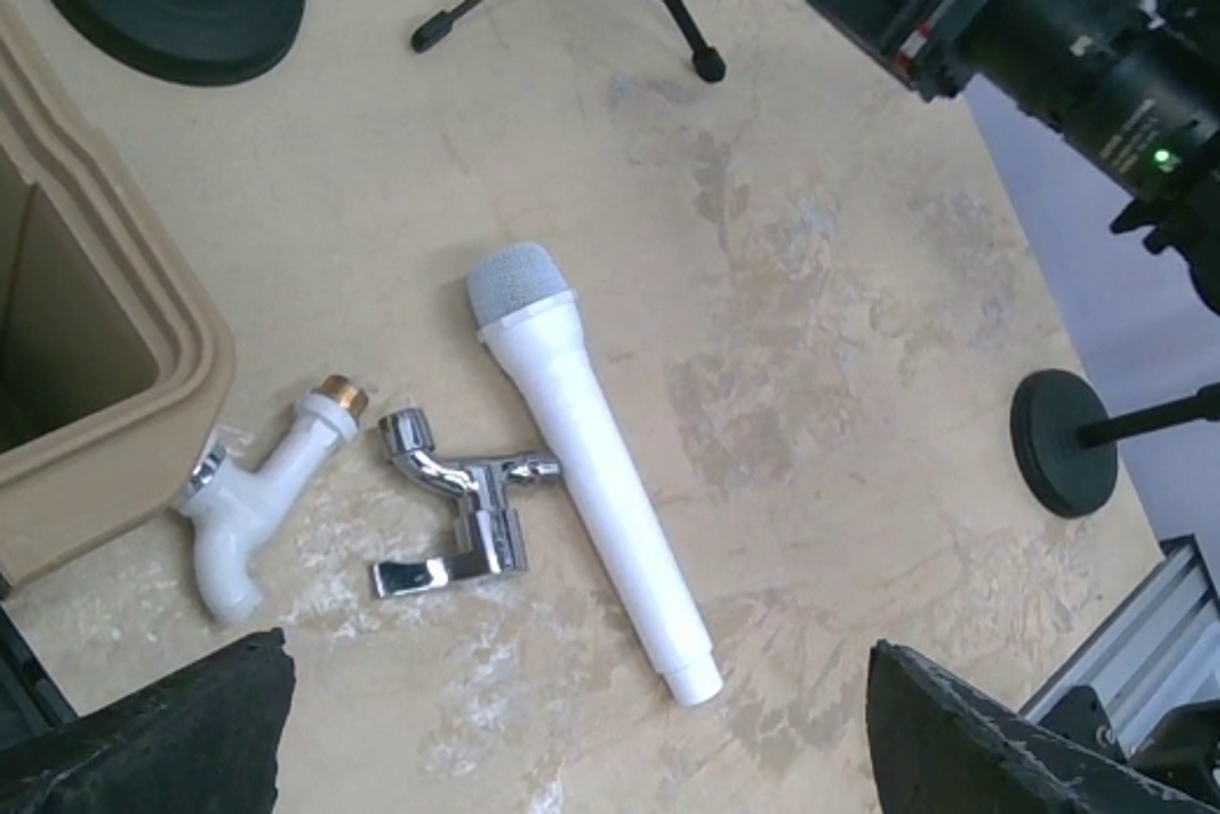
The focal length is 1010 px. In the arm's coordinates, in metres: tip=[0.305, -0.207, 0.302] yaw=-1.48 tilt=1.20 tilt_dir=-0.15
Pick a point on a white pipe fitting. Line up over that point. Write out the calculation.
White pipe fitting: at (236, 502)
Where the gripper would land: (207, 740)
Gap right in the image ≈ -0.005 m (as if seen from straight overhead; perspective puts the point's pixel right of the landing spot)
Gap up in the image ≈ 0.088 m
Image right, in the arm's axes = (cos(yaw), sin(yaw)) = (cos(-1.48), sin(-1.48)) = (0.091, -0.996)
Image up, in the arm's axes = (-sin(yaw), cos(yaw)) = (0.996, 0.091)
Move = gap right · image right + gap up · image up = -0.005 · (0.091, -0.996) + 0.088 · (0.996, 0.091) = (0.087, 0.013) m
New position = tip + move = (0.305, -0.207) + (0.087, 0.013) = (0.392, -0.194) m
Distance to move = √(0.087² + 0.013²) = 0.088 m
Lined up already (within 0.02 m)? 0.088 ≥ 0.02, so no
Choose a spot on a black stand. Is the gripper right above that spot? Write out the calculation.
Black stand: at (435, 29)
Where the gripper would land: (207, 740)
Gap right in the image ≈ 0.060 m
Gap up in the image ≈ 0.341 m
Image right, in the arm's axes = (cos(yaw), sin(yaw)) = (cos(-1.48), sin(-1.48)) = (0.091, -0.996)
Image up, in the arm's axes = (-sin(yaw), cos(yaw)) = (0.996, 0.091)
Move = gap right · image right + gap up · image up = 0.060 · (0.091, -0.996) + 0.341 · (0.996, 0.091) = (0.345, -0.029) m
New position = tip + move = (0.305, -0.207) + (0.345, -0.029) = (0.650, -0.236) m
Distance to move = √(0.345² + (-0.029)²) = 0.346 m
Lined up (within 0.02 m)? 0.346 ≥ 0.02, so no
